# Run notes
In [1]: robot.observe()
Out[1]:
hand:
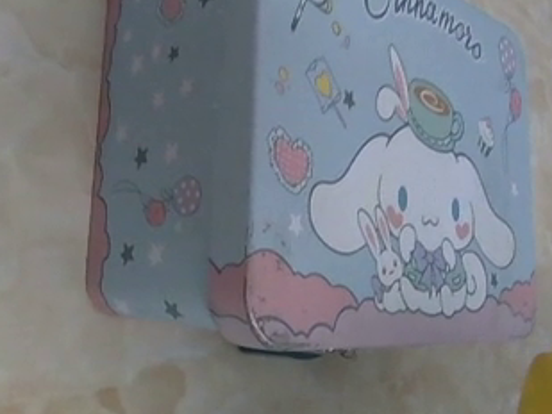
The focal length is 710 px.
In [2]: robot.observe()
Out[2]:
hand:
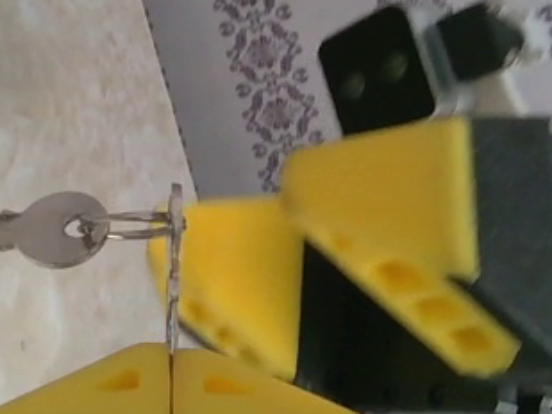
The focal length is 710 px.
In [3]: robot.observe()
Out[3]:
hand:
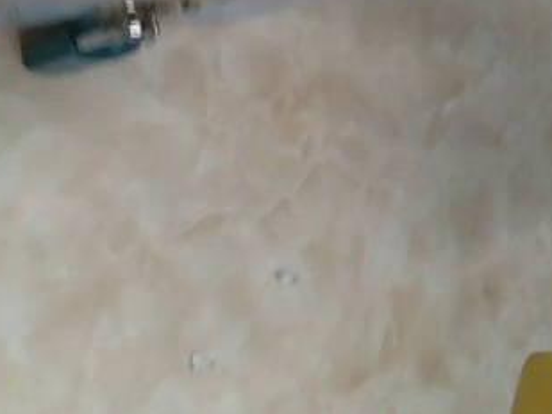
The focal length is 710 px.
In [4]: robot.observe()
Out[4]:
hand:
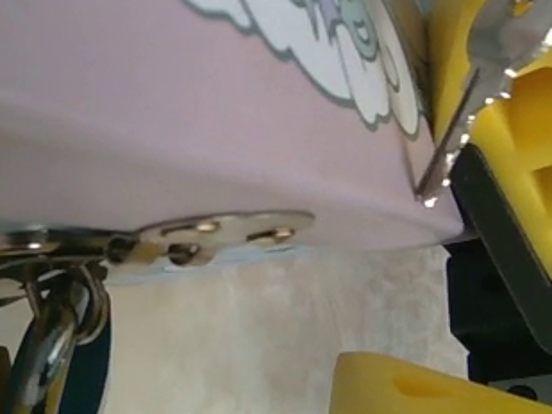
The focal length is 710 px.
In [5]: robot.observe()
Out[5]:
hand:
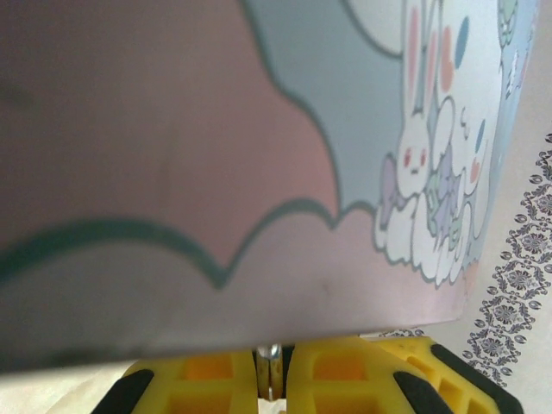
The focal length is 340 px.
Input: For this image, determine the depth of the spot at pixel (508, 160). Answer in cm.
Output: 49.8 centimeters
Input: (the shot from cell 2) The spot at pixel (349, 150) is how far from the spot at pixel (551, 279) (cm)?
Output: 5.0 centimeters
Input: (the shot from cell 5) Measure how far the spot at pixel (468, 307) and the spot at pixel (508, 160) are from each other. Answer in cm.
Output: 23.8 centimeters
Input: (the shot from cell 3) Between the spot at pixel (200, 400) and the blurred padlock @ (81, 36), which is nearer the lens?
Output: the blurred padlock @ (81, 36)
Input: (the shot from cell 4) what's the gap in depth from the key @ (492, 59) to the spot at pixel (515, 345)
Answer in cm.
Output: 6.5 centimeters
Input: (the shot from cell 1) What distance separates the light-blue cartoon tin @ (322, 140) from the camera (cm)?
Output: 20.6 centimeters
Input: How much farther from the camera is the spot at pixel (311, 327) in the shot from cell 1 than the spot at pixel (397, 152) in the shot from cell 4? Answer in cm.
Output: 11.5 centimeters
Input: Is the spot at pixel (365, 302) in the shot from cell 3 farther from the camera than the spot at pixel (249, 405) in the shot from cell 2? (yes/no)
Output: yes
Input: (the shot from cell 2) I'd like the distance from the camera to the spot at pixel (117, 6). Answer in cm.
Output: 52.8 centimeters
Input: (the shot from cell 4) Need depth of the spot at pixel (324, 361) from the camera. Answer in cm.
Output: 25.1 centimeters
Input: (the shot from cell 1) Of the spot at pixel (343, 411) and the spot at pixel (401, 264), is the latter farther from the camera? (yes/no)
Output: no
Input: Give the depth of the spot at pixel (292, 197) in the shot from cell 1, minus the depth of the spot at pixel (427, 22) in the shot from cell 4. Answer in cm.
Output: 7.2 centimeters
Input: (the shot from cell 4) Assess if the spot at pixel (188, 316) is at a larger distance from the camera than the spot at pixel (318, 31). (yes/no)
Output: yes
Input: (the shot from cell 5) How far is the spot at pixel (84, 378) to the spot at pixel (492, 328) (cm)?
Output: 60.1 centimeters
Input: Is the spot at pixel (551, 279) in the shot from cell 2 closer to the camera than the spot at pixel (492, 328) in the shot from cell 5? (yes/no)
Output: yes
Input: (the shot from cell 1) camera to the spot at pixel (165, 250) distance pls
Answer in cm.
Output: 20.4 centimeters
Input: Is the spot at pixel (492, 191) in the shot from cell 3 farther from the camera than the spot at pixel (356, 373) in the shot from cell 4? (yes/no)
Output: yes
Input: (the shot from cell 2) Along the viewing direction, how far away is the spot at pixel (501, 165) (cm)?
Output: 15.8 centimeters
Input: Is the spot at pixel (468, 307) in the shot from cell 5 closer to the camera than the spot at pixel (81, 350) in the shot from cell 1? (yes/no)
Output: no
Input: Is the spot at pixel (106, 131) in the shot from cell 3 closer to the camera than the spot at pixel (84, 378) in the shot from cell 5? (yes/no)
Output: no
